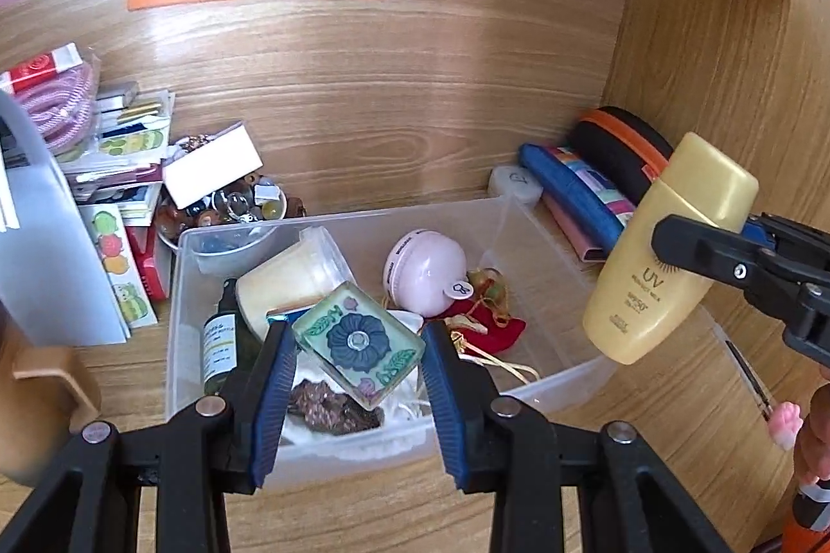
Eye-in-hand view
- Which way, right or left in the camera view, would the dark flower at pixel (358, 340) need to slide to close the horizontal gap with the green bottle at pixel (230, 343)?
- Left.
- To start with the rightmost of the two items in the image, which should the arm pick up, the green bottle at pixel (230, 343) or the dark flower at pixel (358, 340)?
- The dark flower.
